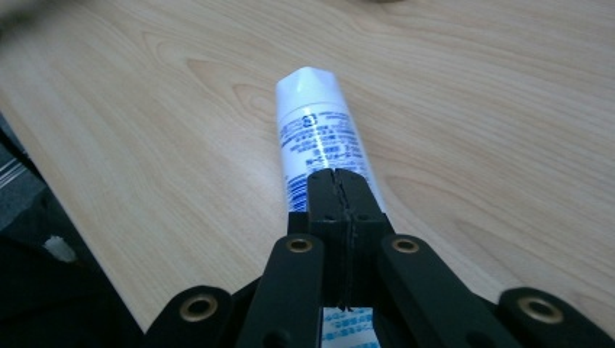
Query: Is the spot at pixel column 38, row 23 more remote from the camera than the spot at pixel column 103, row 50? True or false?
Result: true
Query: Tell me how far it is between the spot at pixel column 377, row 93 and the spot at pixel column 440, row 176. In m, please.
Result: 0.067 m
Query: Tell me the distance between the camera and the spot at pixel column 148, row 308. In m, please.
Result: 0.151 m
